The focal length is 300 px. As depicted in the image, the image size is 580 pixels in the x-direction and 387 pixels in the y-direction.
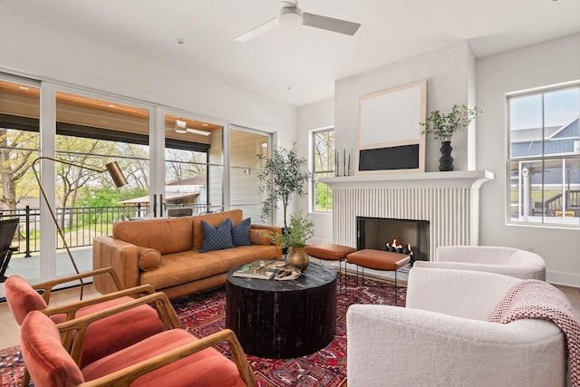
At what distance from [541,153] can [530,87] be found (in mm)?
850

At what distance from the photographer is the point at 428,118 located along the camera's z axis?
157 inches

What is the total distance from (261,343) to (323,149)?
459cm

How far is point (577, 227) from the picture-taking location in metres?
3.57

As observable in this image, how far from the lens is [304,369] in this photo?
192cm

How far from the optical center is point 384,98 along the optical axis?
4375mm

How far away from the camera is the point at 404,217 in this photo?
4.15 meters

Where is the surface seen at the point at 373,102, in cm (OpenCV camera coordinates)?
(125, -135, 448)

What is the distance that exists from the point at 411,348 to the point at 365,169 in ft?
12.1

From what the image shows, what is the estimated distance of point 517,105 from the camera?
4008mm

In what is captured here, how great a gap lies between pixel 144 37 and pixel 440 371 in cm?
425

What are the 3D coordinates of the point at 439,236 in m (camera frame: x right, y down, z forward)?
(1.93, 0.55, 3.87)

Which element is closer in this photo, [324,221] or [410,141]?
[410,141]

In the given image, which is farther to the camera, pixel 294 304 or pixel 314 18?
pixel 314 18

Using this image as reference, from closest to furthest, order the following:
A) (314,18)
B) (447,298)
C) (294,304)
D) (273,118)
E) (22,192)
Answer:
(447,298)
(294,304)
(314,18)
(22,192)
(273,118)

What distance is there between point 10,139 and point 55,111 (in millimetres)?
526

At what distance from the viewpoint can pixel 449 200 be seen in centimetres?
378

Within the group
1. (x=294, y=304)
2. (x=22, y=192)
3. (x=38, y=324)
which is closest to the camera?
(x=38, y=324)

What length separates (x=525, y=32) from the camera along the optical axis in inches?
138

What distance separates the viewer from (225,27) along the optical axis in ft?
11.2

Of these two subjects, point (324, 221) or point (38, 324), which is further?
point (324, 221)

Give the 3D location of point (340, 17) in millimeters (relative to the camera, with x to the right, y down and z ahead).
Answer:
(544, -1902, 3258)

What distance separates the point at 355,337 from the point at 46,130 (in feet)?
12.8
